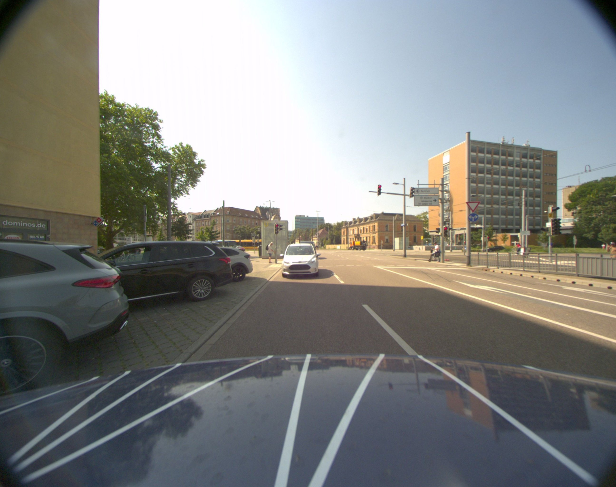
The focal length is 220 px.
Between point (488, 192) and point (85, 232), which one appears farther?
point (488, 192)

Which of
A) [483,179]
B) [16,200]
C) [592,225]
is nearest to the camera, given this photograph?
[16,200]

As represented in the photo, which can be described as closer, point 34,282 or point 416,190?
point 34,282

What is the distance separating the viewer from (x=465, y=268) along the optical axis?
46.7 feet

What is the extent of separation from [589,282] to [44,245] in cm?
2463

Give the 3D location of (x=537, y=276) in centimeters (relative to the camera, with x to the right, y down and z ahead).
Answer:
(1067, 144, 1011)

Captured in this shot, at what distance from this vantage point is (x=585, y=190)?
6028 centimetres

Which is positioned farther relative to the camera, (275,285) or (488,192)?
(488,192)

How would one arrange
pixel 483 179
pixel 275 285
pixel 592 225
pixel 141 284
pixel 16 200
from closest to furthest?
pixel 141 284
pixel 275 285
pixel 16 200
pixel 592 225
pixel 483 179

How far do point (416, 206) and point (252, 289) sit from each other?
15.3 metres

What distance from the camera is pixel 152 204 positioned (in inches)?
972

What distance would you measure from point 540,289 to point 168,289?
11.8 meters

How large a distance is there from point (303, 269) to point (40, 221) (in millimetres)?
13650

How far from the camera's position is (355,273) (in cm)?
1152

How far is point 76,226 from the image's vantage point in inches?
500

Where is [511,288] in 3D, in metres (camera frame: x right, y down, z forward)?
(7.31, 1.52, 7.80)

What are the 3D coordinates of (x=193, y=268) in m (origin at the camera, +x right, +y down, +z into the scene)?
(-3.04, 0.59, 5.67)

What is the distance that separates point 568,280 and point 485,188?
87.9m

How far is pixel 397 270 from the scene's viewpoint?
12.5 m

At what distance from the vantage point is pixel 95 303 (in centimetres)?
267

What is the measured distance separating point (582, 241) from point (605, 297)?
9467 cm

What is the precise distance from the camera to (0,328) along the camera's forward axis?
6.91 feet

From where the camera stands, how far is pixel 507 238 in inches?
2670
